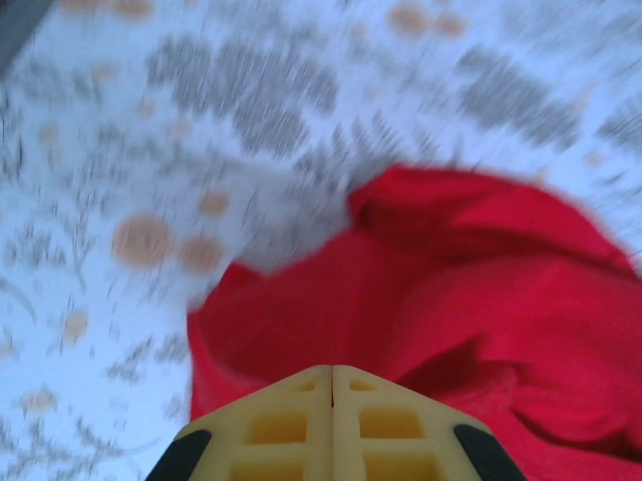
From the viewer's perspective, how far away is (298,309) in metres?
0.249

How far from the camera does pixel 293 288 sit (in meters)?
0.257

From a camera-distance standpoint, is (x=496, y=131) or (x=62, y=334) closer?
(x=62, y=334)

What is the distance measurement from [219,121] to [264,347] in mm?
177

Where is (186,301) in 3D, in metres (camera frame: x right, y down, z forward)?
(-0.094, 0.041, 0.264)

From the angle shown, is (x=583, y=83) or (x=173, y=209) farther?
(x=583, y=83)

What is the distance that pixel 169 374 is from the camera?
250mm

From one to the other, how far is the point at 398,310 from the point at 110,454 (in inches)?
7.76

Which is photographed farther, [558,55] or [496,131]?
[558,55]

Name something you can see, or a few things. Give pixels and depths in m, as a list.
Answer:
- red cloth [471,301]: 0.248 m

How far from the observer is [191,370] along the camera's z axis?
0.252m

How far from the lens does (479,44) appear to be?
36.8 centimetres

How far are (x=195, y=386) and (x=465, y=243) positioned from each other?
0.695ft

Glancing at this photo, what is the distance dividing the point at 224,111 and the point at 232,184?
6.3 cm

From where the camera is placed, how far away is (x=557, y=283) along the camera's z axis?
0.252 metres

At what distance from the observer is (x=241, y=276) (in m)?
0.271

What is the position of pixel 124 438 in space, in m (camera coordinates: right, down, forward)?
(-0.122, 0.121, 0.236)

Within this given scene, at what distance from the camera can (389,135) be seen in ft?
1.064
